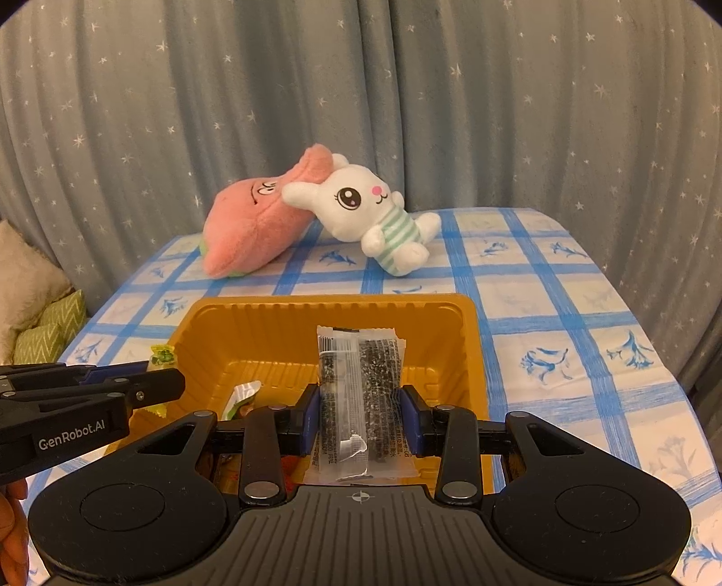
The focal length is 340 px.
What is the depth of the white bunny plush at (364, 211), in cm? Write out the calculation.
Physical span ≈ 15.3 cm
Edges: (321, 183), (429, 254)
Apparent span = √((429 − 321)² + (254 − 183)²) = 129 px
Distance = focal length × physical span / apparent span = 340 × 15.3 / 129 = 40.3 cm
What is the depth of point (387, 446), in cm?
12.3
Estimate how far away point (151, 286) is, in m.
0.511
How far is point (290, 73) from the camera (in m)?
0.554
